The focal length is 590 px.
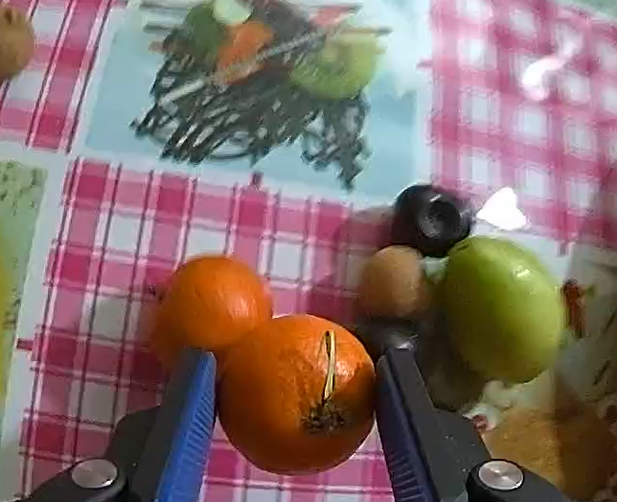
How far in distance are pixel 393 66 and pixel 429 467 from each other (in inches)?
6.72

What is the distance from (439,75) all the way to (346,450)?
0.511 feet

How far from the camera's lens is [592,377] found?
0.211m

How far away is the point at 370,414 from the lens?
0.399ft

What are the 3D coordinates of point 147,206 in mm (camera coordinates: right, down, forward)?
(-51, -14, 181)

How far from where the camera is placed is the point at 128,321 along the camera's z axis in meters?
0.172

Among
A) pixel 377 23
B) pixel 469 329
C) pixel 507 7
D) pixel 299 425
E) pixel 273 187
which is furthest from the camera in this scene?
pixel 507 7

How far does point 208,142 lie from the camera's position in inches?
7.50

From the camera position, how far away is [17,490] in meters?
0.151

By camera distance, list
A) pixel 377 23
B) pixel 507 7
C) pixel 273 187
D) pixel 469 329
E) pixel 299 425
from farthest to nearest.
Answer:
1. pixel 507 7
2. pixel 377 23
3. pixel 273 187
4. pixel 469 329
5. pixel 299 425

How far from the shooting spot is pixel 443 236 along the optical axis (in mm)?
180

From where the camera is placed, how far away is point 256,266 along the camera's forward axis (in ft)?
0.611

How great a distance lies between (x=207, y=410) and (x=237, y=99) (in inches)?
4.84

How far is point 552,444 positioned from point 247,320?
0.132 metres

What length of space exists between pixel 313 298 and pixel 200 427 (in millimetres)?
95

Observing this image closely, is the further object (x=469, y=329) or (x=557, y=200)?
(x=557, y=200)

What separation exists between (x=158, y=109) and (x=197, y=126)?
1.5 cm

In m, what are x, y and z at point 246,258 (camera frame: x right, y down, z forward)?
(-0.020, 0.002, 0.186)

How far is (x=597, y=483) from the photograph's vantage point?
20.3 cm

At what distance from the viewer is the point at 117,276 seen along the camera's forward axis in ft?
0.571

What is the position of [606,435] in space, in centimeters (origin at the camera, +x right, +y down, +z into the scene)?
(12.0, 7.6, 20.8)
